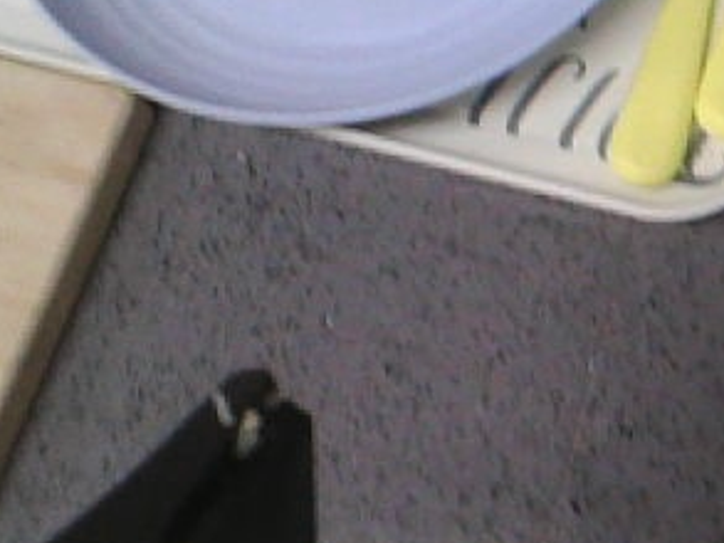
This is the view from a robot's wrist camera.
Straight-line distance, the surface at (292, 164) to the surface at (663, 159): 0.114 m.
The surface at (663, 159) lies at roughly 0.340 m from the camera.
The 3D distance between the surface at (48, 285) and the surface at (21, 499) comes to 0.061 m.
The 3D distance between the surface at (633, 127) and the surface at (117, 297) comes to 0.163 m.
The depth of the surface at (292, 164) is 0.379 m.
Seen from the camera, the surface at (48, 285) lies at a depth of 0.373 m.
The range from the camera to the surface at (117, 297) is 0.384 m.
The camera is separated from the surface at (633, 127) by 0.345 m.
